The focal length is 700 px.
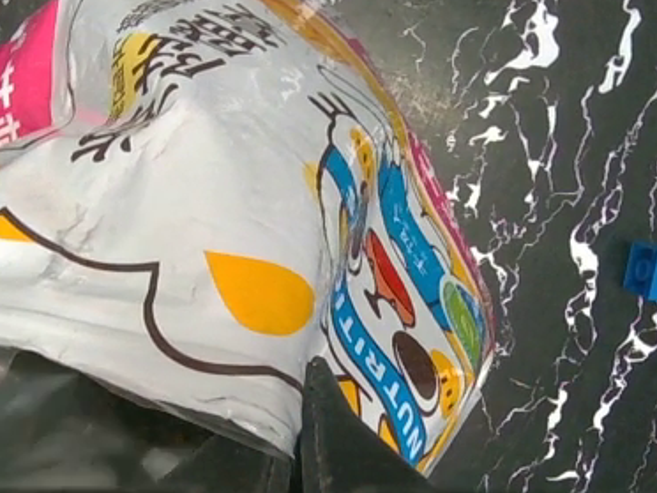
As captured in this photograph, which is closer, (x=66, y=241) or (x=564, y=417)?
(x=66, y=241)

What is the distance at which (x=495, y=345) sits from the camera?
464mm

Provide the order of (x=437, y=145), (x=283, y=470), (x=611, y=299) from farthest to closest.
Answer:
1. (x=611, y=299)
2. (x=437, y=145)
3. (x=283, y=470)

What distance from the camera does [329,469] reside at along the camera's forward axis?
0.278 feet

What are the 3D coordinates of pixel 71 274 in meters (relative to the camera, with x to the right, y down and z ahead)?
(-0.044, 0.005, 0.117)

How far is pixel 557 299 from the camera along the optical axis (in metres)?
0.465

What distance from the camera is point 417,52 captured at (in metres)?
0.423

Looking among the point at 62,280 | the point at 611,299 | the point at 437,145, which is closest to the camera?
the point at 62,280

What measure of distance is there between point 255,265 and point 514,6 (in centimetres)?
35.8

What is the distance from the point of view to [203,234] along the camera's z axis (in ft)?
0.410

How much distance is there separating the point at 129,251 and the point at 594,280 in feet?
1.328

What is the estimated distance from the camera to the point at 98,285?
0.380ft

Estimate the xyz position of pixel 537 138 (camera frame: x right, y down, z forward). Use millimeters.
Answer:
(131, -67, 442)

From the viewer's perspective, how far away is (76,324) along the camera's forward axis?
111mm

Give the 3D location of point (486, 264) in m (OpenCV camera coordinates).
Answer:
(0.102, 0.012, 0.453)

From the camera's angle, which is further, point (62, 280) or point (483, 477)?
point (483, 477)

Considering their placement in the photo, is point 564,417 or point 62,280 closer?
point 62,280

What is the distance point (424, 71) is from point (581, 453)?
287mm

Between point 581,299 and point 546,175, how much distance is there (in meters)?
0.088

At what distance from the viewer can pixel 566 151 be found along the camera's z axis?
446 millimetres

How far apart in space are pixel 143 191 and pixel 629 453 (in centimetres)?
46.9

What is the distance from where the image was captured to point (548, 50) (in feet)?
1.419

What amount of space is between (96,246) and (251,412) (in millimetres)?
41
